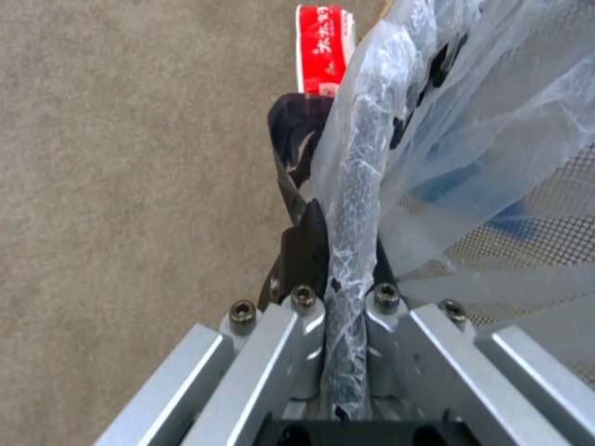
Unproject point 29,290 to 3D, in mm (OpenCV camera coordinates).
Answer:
(-319, 58, 354)

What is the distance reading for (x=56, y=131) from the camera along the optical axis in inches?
16.27

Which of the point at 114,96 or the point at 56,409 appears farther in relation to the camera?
the point at 114,96

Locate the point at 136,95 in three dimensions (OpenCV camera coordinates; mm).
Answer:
(-242, -145, 448)

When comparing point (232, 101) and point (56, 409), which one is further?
point (232, 101)

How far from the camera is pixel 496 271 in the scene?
8.62 inches

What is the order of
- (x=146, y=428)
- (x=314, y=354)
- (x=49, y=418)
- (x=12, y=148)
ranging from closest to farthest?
(x=146, y=428), (x=314, y=354), (x=49, y=418), (x=12, y=148)

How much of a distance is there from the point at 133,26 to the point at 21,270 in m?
0.313

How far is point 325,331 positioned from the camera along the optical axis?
10.0 cm

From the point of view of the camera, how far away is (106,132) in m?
0.425

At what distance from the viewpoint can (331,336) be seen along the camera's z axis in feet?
0.325

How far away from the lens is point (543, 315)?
0.201 metres

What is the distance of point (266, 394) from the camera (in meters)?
0.069

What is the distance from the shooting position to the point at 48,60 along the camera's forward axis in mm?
442

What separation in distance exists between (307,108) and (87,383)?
0.352 m

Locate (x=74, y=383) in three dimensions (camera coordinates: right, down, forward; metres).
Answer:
(-0.253, 0.133, 0.337)

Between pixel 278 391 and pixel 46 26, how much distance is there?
59.6 centimetres

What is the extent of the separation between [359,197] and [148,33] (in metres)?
0.512

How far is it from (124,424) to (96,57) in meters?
0.528

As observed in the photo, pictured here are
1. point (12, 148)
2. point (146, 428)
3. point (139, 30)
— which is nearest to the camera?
point (146, 428)

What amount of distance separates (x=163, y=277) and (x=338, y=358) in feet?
1.119

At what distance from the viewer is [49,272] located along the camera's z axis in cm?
36.3

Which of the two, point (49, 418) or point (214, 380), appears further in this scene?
point (49, 418)
